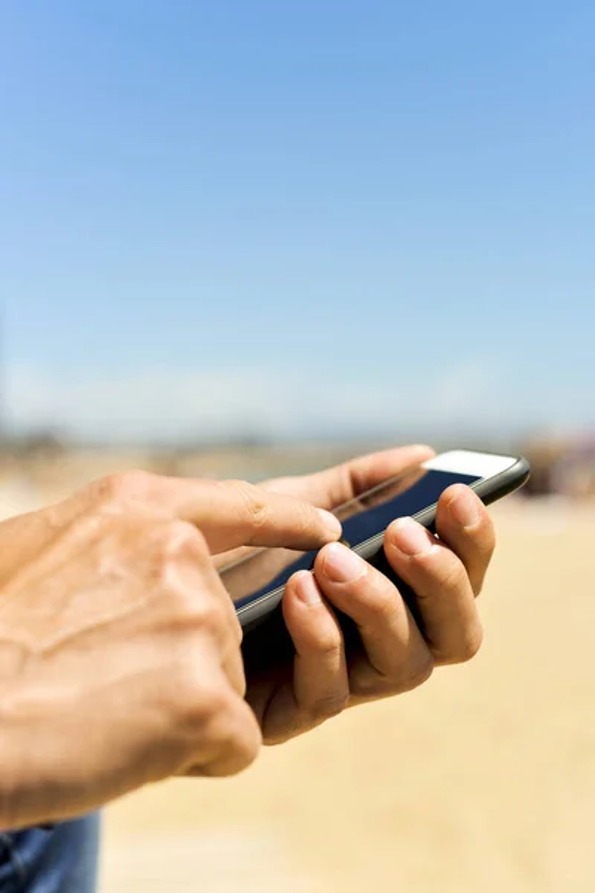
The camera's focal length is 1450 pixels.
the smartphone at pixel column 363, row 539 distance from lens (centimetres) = 52.5
